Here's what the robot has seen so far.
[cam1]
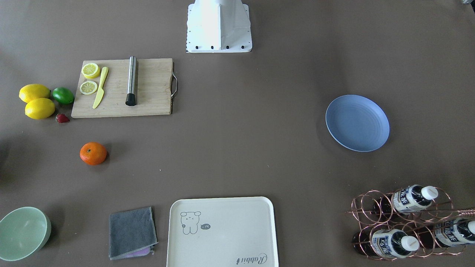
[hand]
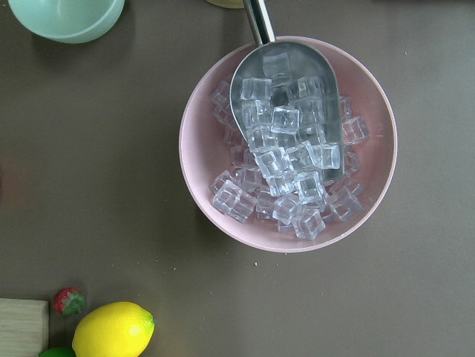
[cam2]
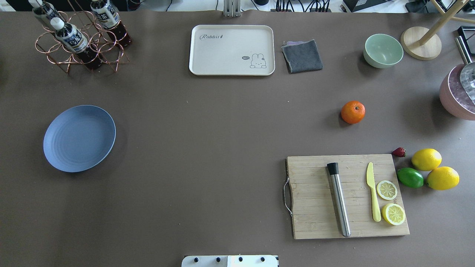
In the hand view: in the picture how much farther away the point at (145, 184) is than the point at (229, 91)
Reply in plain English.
My estimate is 7.2 centimeters.
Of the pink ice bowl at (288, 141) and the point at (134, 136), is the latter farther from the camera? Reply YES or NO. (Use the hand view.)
YES
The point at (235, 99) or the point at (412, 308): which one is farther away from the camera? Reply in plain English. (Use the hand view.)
The point at (412, 308) is the farther one.
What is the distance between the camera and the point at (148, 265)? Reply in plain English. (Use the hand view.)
About 41.4 centimeters.
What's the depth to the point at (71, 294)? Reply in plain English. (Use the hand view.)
The point at (71, 294) sits about 39.8 centimeters away.
